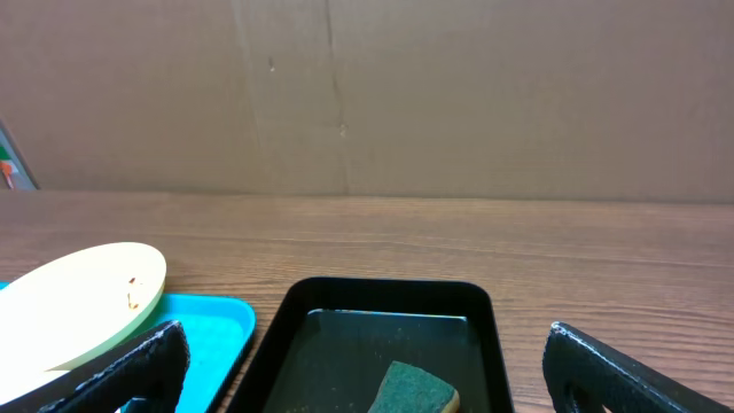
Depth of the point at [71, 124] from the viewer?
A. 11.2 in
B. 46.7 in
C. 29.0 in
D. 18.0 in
C.
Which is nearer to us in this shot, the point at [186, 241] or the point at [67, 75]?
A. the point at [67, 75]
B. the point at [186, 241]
B.
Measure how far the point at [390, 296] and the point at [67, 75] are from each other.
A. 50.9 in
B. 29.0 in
B.
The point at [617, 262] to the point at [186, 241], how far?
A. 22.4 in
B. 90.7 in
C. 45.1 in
A.
